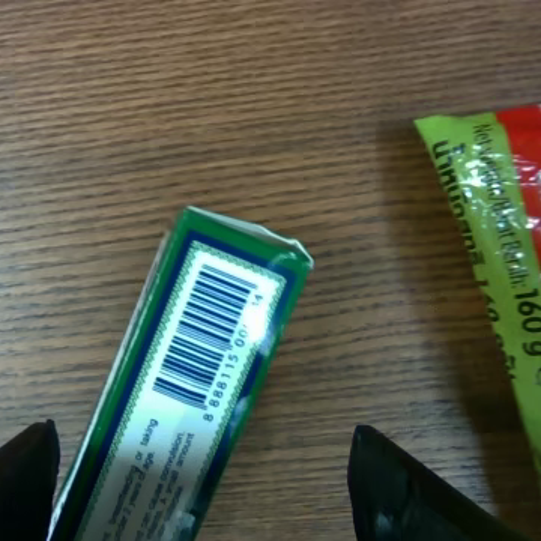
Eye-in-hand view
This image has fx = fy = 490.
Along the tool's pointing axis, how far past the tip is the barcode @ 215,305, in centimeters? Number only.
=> 0.9
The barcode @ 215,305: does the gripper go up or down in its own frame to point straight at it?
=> up
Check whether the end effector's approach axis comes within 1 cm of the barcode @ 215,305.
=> Nope
